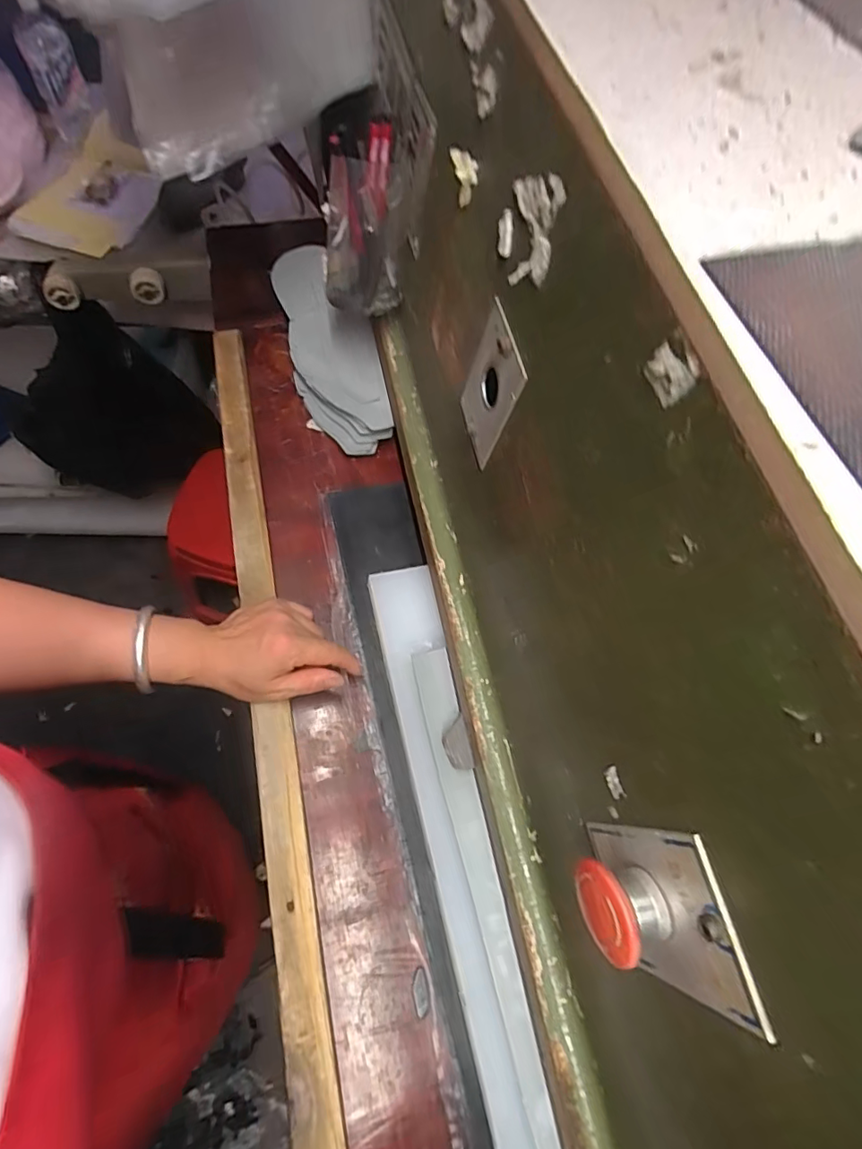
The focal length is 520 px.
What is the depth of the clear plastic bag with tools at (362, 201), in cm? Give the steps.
Endpoints: (358, 92), (356, 316)
Real size: about 19.8 cm
Apparent size = sqrt((358 - 356)^2 + (316 - 92)^2) = 224 px
Depth = focal length * real size / apparent size = 520 * 19.8 / 224 = 46.0 cm
